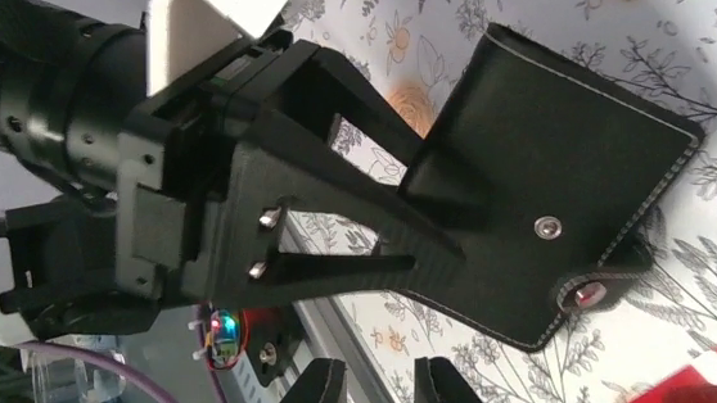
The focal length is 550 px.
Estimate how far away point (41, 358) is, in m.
0.693
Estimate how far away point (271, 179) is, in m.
0.152
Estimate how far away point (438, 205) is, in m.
0.183
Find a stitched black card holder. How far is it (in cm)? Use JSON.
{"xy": [576, 152], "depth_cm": 17.2}
